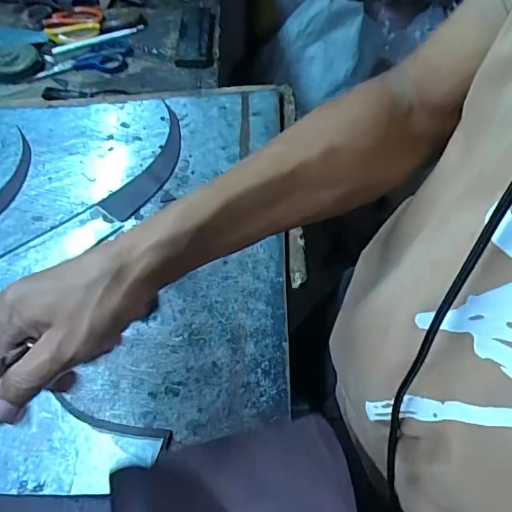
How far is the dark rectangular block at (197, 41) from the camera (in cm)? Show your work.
Opposite edges: (196, 7), (193, 68)
True span across the view ≈ 10.3 cm
Span in pixels = sqrt((196 - 193)^2 + (68 - 7)^2) = 61 px
Focal length ≈ 460 px
Distance = focal length * true span / span in pixels = 460 * 10.3 / 61 = 77.7 cm
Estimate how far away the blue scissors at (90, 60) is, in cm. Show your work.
Opposite edges: (33, 77), (133, 52)
True span across the view ≈ 16.6 cm
Span in pixels = sqrt((133 - 33)^2 + (77 - 52)^2) = 103 px
Distance = focal length * true span / span in pixels = 460 * 16.6 / 103 = 74.1 cm
